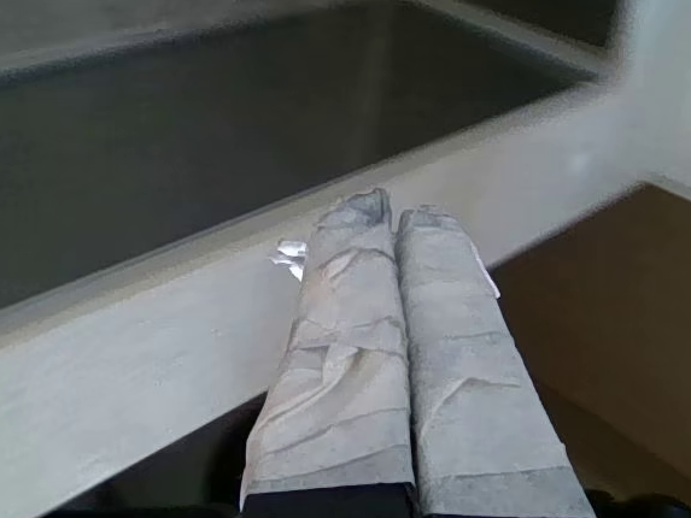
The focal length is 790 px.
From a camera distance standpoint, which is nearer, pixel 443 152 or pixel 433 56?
pixel 443 152

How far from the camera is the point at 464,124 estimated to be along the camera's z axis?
1.562ft

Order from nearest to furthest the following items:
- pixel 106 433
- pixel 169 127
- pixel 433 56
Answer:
pixel 106 433, pixel 169 127, pixel 433 56

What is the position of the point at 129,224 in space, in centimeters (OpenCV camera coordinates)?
(-9.7, -1.5, 35.0)

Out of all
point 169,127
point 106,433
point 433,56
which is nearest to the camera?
point 106,433

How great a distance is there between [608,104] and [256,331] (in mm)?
329

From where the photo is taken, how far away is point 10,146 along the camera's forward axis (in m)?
0.386

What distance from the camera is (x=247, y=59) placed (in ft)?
1.690

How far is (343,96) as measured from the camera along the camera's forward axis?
487mm

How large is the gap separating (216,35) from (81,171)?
0.646 feet

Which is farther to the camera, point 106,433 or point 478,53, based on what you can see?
point 478,53

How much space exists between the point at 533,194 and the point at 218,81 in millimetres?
225

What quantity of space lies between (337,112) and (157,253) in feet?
0.571

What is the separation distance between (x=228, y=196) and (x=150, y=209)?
0.039m

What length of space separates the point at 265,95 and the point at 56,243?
18.8 centimetres

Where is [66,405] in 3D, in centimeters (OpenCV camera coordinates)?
(-11.2, 5.9, 31.2)

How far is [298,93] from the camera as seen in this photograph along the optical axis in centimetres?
48.5

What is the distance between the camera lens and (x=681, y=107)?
0.652 metres

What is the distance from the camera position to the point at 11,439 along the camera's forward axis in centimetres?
29.8

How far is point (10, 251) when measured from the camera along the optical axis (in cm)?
32.2

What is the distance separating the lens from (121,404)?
335 millimetres

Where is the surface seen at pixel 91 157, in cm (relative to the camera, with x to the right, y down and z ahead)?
(-12.7, -5.1, 39.0)

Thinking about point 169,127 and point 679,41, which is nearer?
point 169,127
